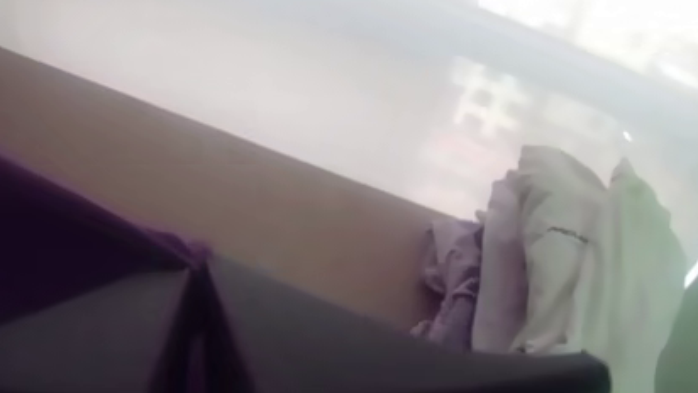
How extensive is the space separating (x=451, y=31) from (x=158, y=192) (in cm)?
43.9

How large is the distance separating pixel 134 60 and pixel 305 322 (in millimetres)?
940

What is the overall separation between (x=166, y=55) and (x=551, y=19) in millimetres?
591

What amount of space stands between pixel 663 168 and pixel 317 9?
0.575 meters

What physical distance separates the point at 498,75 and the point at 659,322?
41.1 centimetres

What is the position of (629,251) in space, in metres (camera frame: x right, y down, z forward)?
(0.282, 0.061, 0.531)

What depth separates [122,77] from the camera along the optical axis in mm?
929

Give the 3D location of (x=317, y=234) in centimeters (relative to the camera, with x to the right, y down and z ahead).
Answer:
(-3.7, 4.6, 70.8)

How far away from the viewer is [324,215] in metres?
0.734

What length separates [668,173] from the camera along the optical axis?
80.0 cm

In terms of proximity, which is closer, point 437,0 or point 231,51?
point 437,0

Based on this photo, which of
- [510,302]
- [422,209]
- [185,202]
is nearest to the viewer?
[510,302]

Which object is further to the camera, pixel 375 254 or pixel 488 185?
pixel 488 185

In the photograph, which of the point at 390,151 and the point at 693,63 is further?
the point at 390,151

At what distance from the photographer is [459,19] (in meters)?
0.744

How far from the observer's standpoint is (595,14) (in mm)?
695

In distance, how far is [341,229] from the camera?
725 mm

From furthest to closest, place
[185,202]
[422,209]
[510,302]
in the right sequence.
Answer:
[422,209] → [185,202] → [510,302]

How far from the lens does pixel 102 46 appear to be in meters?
0.904

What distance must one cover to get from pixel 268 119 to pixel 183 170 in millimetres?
214

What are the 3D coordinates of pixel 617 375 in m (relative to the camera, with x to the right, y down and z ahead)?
(0.234, 0.153, 0.441)

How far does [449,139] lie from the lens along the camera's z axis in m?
0.857

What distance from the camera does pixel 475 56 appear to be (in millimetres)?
771
